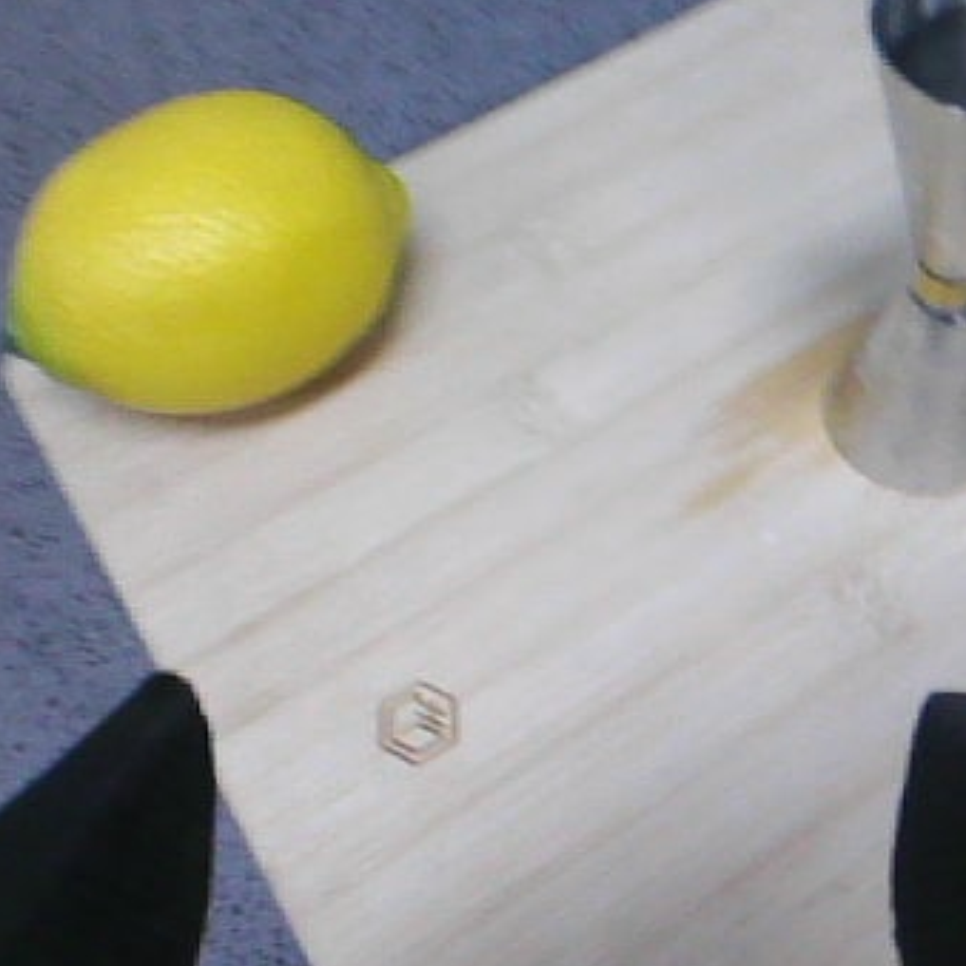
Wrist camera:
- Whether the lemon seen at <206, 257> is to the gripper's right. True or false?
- false
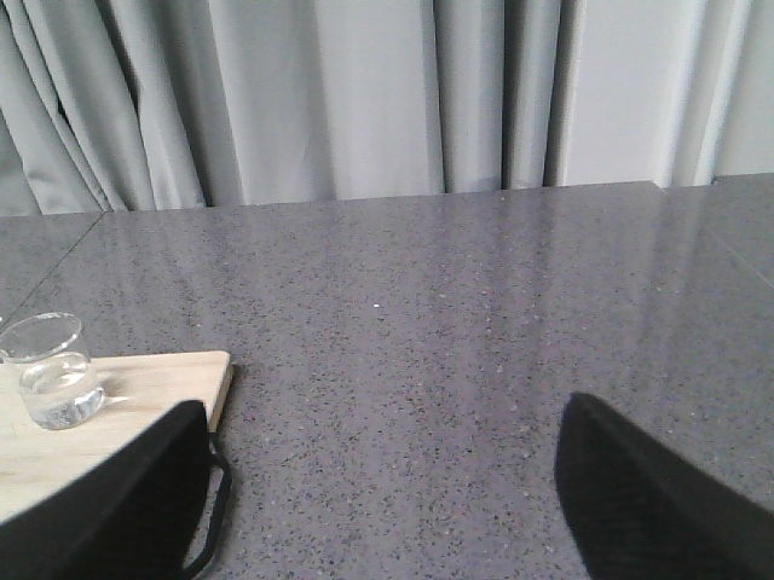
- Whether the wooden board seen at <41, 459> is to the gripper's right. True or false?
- false
